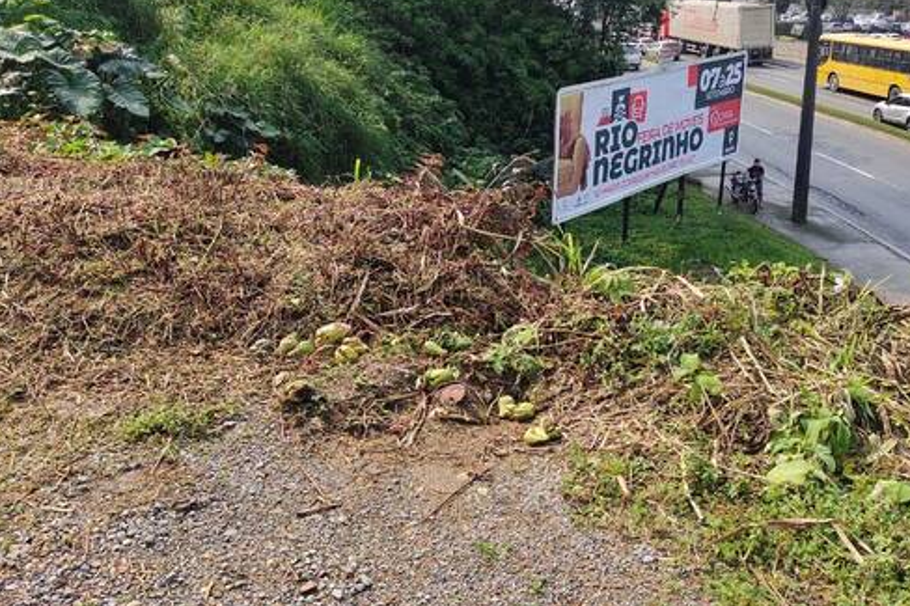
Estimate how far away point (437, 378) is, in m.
3.50
